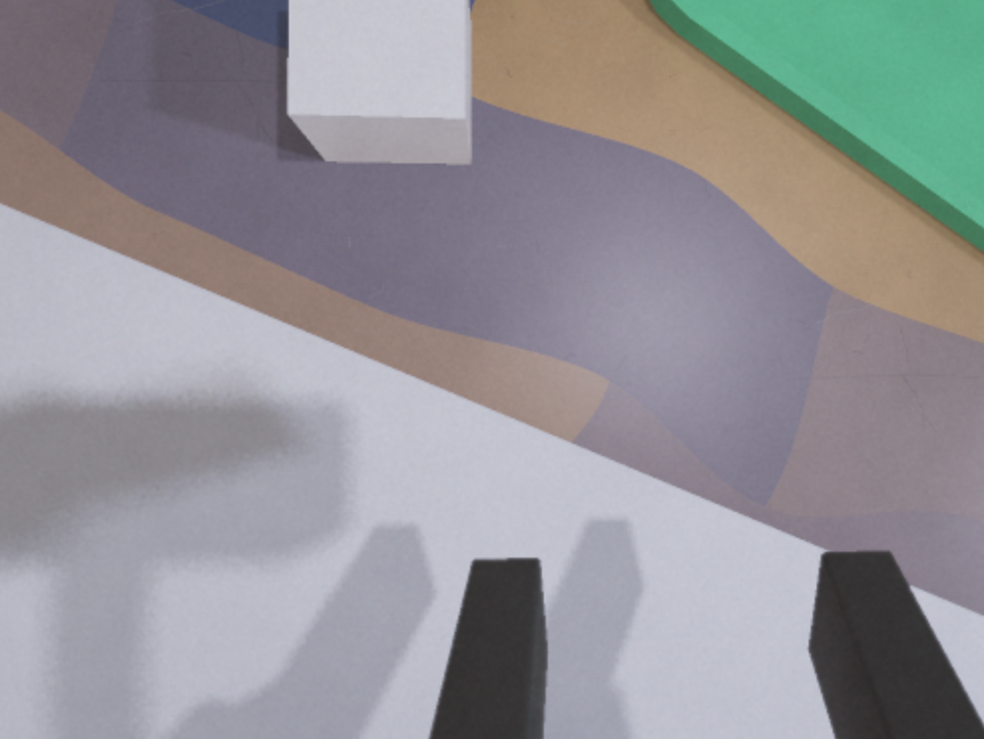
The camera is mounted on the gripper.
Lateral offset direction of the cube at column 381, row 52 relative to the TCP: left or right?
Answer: Left.
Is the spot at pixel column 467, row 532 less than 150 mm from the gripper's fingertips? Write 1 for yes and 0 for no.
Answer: 1
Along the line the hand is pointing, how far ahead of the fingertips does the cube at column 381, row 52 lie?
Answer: 0.091 m.
